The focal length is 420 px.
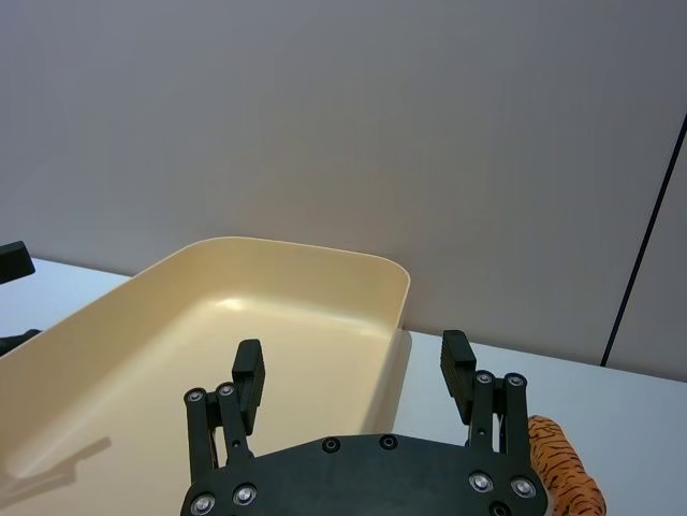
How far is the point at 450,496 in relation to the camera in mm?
101

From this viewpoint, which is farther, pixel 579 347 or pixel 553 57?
pixel 579 347

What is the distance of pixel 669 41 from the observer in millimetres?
297

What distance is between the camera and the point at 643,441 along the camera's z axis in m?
0.336

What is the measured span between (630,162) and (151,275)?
43.0 centimetres

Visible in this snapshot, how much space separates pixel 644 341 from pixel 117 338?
18.96 inches

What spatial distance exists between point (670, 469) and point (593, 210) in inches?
8.12

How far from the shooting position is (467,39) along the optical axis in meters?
0.335

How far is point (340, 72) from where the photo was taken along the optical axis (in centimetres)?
37.6

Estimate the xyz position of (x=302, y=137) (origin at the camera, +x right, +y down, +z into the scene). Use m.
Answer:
(-0.040, -0.119, 0.413)

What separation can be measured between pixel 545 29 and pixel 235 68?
271 millimetres

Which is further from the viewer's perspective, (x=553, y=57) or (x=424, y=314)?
(x=424, y=314)

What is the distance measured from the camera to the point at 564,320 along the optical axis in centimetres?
40.8

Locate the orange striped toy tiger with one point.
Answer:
(558, 473)

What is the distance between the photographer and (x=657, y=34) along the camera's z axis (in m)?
0.298

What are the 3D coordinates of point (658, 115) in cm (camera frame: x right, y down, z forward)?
(23.8, -10.8, 31.6)

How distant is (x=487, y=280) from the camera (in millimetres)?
416

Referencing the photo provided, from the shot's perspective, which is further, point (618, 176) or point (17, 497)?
point (618, 176)
